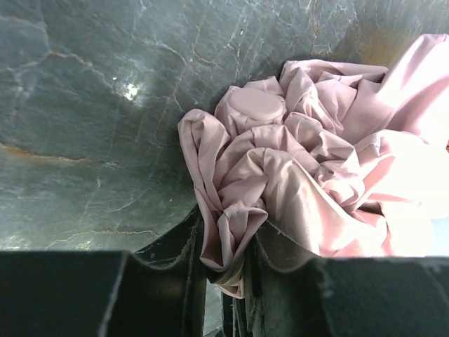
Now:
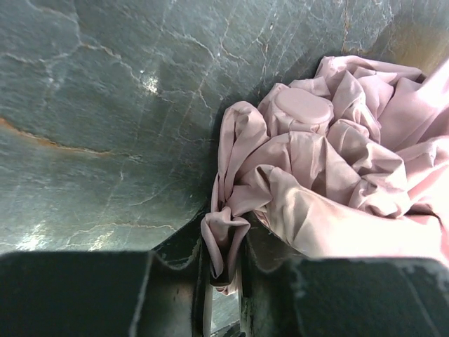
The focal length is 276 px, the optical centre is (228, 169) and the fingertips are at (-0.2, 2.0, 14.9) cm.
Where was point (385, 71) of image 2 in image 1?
[351, 74]
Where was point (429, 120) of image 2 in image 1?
[387, 119]
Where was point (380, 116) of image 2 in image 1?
[344, 117]
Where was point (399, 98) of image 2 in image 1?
[360, 100]
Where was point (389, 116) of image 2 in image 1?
[352, 117]
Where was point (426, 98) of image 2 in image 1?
[384, 98]
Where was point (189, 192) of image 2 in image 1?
[168, 196]
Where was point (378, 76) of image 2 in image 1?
[339, 80]
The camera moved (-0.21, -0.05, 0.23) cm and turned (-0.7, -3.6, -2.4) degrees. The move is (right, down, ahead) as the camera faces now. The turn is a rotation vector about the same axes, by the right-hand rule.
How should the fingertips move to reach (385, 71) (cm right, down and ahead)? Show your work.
Same point in image 1: (351, 74)
Lens distortion: small
Corrected for the turn = (351, 74) rotated by (0.7, 3.6, 2.4) degrees = (377, 73)
Disparity in x = 377 - 385 = -8 px, too small to triangulate
Depth by eye ≈ 15.5 cm
Right of the camera = (x - centre x) × depth / focal length = (385 - 228) × 15.5 / 276 = 8.8 cm
Down from the camera = (y - centre y) × depth / focal length = (71 - 169) × 15.5 / 276 = -5.5 cm
Offset = (right, down, depth) - fingertips = (8.8, -5.5, 15.5) - (-0.2, 2.0, 14.9) = (9.0, -7.5, 0.6) cm
Between the fingers? no
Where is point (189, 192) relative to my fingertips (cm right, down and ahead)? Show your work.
Same point in image 1: (168, 196)
Lens distortion: small
Corrected for the turn = (168, 196) rotated by (0.7, 3.6, 2.4) degrees = (185, 190)
Disparity in x = 185 - 189 = -4 px, too small to triangulate
Depth by eye ≈ 13.2 cm
Right of the camera = (x - centre x) × depth / focal length = (189 - 228) × 13.2 / 276 = -1.9 cm
Down from the camera = (y - centre y) × depth / focal length = (192 - 169) × 13.2 / 276 = 1.1 cm
Offset = (right, down, depth) - fingertips = (-1.9, 1.1, 13.2) - (-0.2, 2.0, 14.9) = (-1.7, -0.9, -1.7) cm
Between the fingers? no
